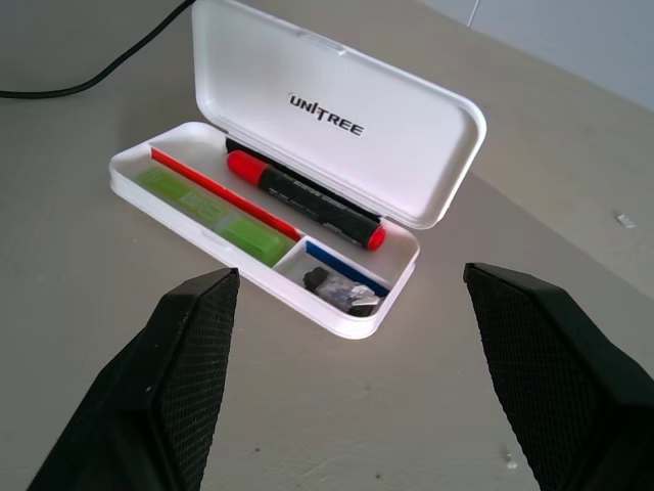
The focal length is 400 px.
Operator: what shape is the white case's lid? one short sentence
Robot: It's a rectangle with rounded corners.
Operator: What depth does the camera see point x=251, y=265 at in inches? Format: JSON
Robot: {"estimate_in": 8.5}
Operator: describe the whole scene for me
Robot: A white UNITREE case sits on a plain grey surface, holding a black marker with red ends, a green item and some small bits in its compartments. Two dark textured gripper fingers come in from the lower left and right. A black cable runs across the top left corner.
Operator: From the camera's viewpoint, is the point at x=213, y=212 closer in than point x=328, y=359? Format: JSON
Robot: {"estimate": false}
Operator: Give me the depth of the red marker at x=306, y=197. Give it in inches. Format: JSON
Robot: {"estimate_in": 10.2}
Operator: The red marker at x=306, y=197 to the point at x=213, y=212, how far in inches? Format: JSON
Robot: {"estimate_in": 2.3}
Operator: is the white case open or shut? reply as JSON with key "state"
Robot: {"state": "open"}
